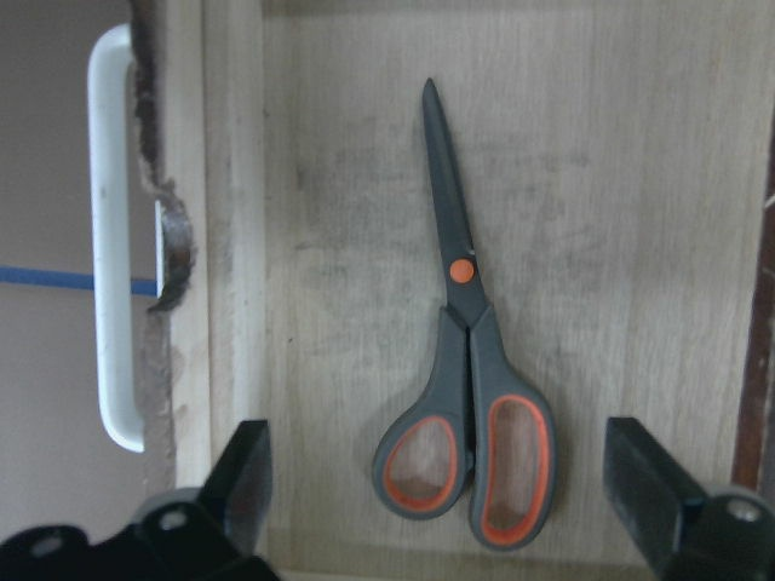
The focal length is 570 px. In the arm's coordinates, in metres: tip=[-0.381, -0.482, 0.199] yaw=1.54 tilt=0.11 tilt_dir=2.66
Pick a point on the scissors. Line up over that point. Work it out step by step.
Scissors: at (477, 418)
Where the gripper would land: (419, 356)
Offset right in the picture ≈ 0.024 m
Offset up in the picture ≈ -0.023 m
Picture right, in the arm's axes = (cos(yaw), sin(yaw)) = (cos(1.54), sin(1.54)) = (0.031, 1.000)
Picture up, in the arm's axes = (-sin(yaw), cos(yaw)) = (-1.000, 0.031)
Move = offset right × picture right + offset up × picture up = 0.024 × (0.031, 1.000) + (-0.023) × (-1.000, 0.031) = (0.024, 0.023) m
Goal = tip + move = (-0.381, -0.482) + (0.024, 0.023) = (-0.357, -0.459) m
Length of the move = √(0.024² + 0.023²) = 0.033 m
Lined up before moving (within 0.02 m)? 0.033 ≥ 0.02, so no
